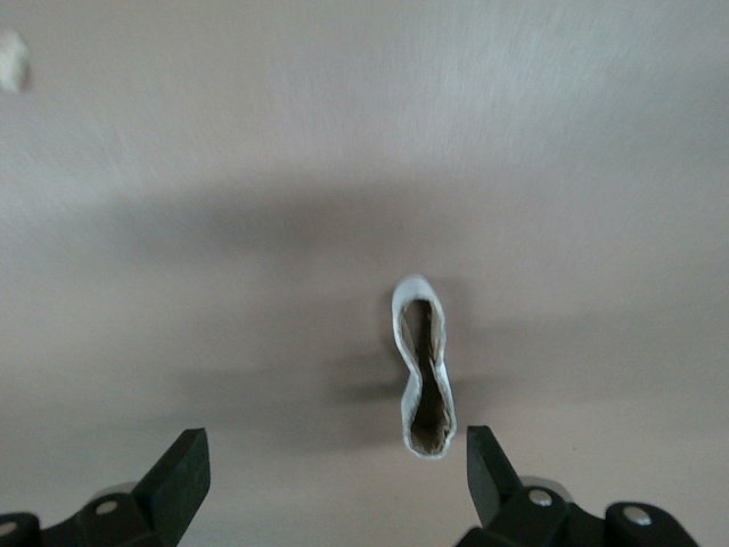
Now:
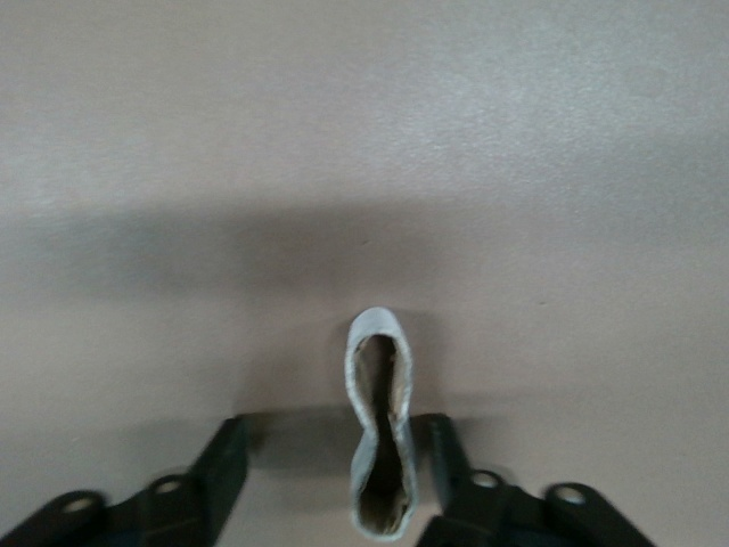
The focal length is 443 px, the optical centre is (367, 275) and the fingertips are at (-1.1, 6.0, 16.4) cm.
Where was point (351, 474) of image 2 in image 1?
[402, 408]
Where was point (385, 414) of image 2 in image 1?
[426, 360]
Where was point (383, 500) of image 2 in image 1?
[428, 431]
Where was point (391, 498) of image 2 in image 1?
[434, 429]
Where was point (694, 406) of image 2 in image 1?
[684, 339]
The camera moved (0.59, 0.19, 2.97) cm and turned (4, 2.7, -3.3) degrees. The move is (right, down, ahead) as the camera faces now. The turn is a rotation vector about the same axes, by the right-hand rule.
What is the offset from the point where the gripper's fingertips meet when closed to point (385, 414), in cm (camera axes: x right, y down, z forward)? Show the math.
Same point in image 1: (426, 360)
Lens distortion: small
With the camera's turn undone = (426, 360) rotated by (-4, -2.7, 3.3) degrees = (400, 395)
Shift in y = 395 - 414 = -19 px
Pixels from centre = 395 - 275 = 120 px
Depth = (focal length × move down - pixels from centre × move ahead) / shift = (443 × 0.19 - 120 × 2.97) / (-19) = (84.17 - 356.4) / (-19) = -272.23 / (-19) = 14.3 cm
Right of the camera = (x - centre x) × depth / focal length = (385 - 367) × 14.3 / 443 = 0.6 cm
Down from the camera = (y - centre y) × depth / focal length = (414 - 275) × 14.3 / 443 = 4.5 cm
Offset = (right, down, depth) - fingertips = (0.6, 4.5, 14.3) - (-1.1, 6.0, 16.4) = (1.7, -1.5, -2.1) cm
If I closed now, would that point be between the fingertips? maybe
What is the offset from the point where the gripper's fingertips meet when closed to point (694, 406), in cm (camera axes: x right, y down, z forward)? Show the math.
Same point in image 1: (684, 339)
Lens distortion: small
With the camera's turn undone = (684, 339) rotated by (-4, -2.7, 3.3) degrees = (653, 386)
Shift in x = 653 - 694 = -41 px
Pixels from centre = 653 - 367 = 286 px
Depth = (focal length × move right - pixels from centre × move ahead) / shift = (443 × 0.59 - 286 × 2.97) / (-41) = (261.37 - 849.42) / (-41) = -588.05 / (-41) = 14.3 cm
Right of the camera ≈ 10.7 cm
Down from the camera ≈ 4.3 cm
Offset = (right, down, depth) - fingertips = (10.7, 4.3, 14.3) - (-1.1, 6.0, 16.4) = (11.8, -1.7, -2.1) cm
If I closed now, would that point be between the fingertips? no
